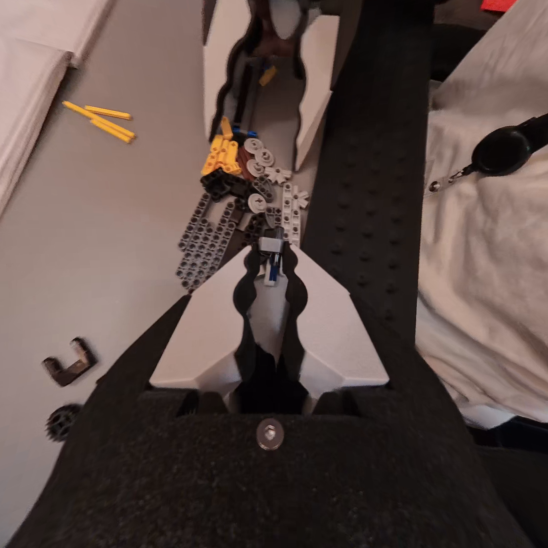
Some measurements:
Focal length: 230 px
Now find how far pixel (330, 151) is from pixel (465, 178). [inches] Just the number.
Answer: 4.6
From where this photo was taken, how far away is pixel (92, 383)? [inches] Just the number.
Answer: 6.4
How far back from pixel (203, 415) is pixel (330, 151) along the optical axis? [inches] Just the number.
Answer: 6.4
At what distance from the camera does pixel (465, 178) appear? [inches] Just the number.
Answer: 7.7
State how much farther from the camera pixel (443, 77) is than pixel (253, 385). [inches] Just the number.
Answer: 5.7
